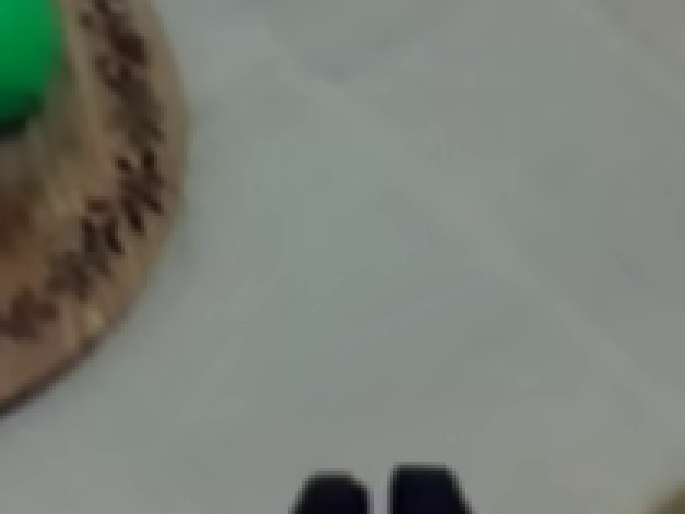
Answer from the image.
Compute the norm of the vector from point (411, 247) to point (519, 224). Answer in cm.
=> The distance from point (411, 247) to point (519, 224) is 5.5 cm.
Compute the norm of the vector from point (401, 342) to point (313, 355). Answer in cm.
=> The distance from point (401, 342) to point (313, 355) is 3.6 cm.
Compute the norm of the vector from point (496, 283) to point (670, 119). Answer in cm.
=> The distance from point (496, 283) to point (670, 119) is 15.7 cm.
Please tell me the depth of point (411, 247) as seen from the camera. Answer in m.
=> The distance from the camera to point (411, 247) is 0.497 m.
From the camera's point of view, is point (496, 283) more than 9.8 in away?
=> Yes.
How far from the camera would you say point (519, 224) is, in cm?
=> From the viewpoint of this photo, point (519, 224) is 52.5 cm away.
